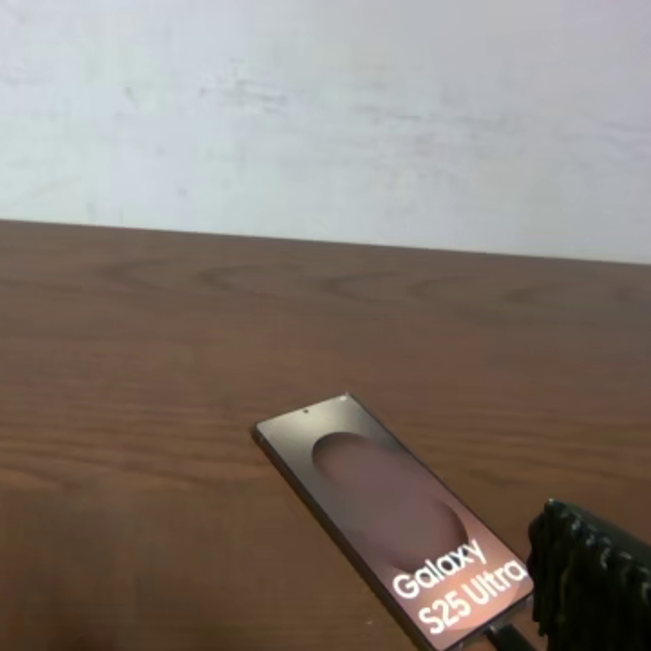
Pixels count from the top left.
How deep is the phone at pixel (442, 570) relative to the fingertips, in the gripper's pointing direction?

13.5 centimeters.

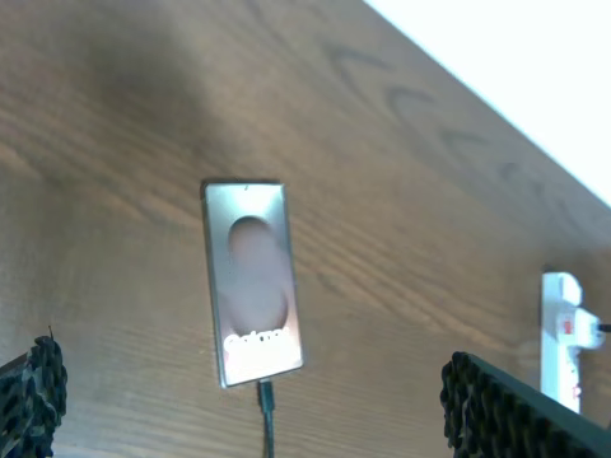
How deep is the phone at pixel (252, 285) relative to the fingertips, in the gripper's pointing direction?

21.6 centimeters.

